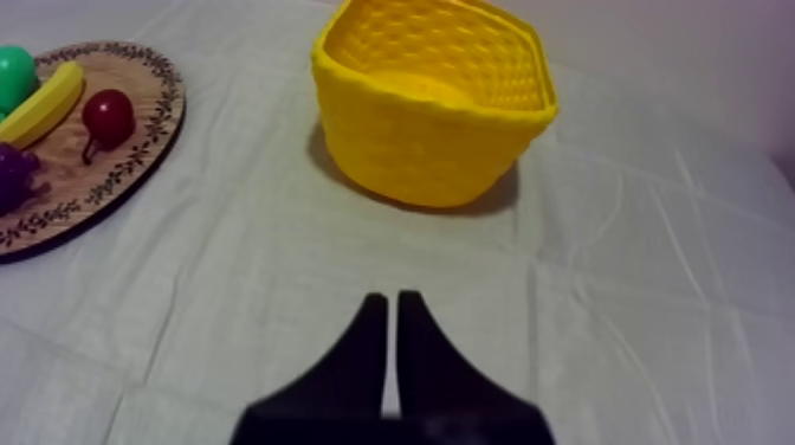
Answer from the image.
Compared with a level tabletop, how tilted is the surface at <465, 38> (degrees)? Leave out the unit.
83
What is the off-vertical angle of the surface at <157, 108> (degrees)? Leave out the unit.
85
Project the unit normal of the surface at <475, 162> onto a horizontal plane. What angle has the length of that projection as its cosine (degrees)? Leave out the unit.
9
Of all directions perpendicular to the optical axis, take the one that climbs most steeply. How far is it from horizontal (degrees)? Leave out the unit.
42
